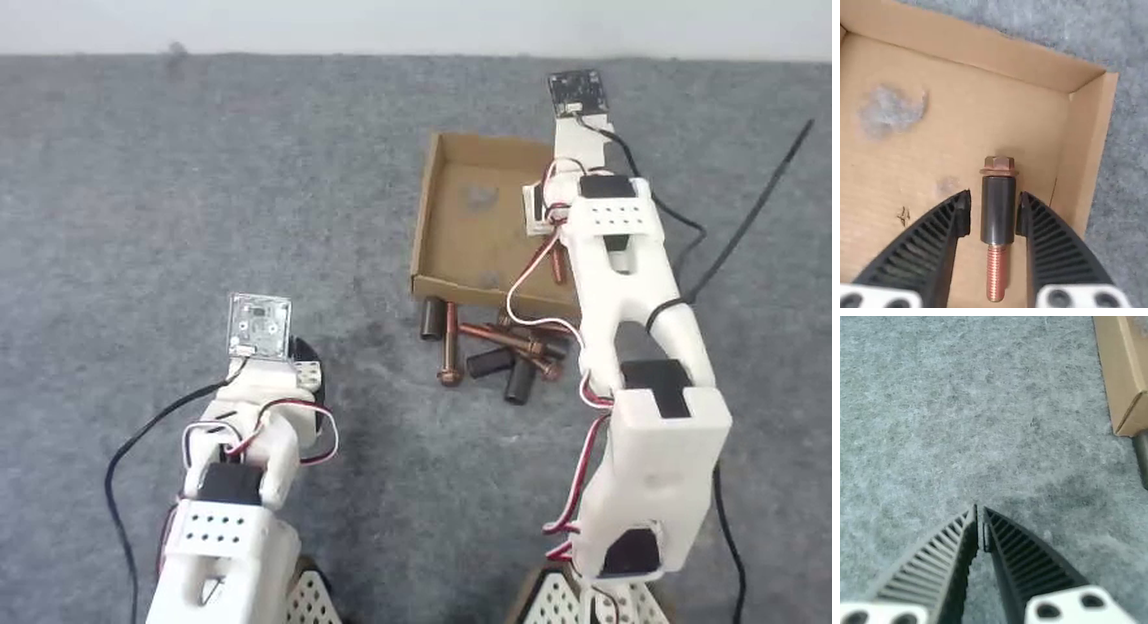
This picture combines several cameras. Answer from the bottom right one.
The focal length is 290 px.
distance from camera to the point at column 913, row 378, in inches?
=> 8.2
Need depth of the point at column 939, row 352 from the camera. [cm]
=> 21.9
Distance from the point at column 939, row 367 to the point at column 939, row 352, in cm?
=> 1.5
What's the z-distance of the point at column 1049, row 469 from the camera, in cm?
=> 17.5
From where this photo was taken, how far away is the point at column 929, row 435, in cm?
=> 18.8
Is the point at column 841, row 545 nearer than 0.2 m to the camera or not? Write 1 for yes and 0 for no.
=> 1
